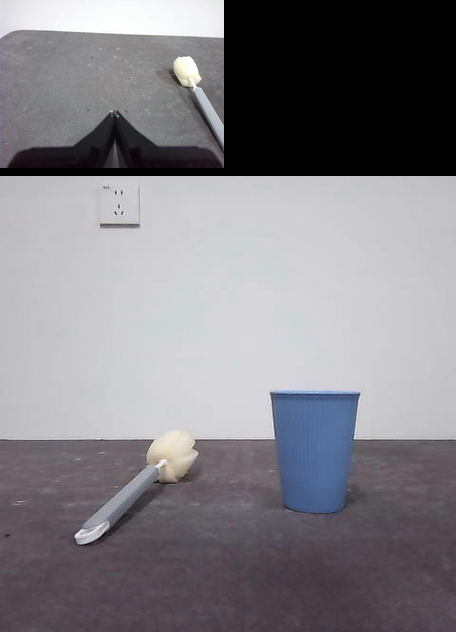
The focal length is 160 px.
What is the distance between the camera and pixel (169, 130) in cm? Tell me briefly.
Approximately 27.6 cm.
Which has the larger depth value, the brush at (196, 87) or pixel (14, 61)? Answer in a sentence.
Pixel (14, 61) is the more distant one.
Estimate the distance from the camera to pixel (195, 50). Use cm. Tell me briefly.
Roughly 63.1 cm.
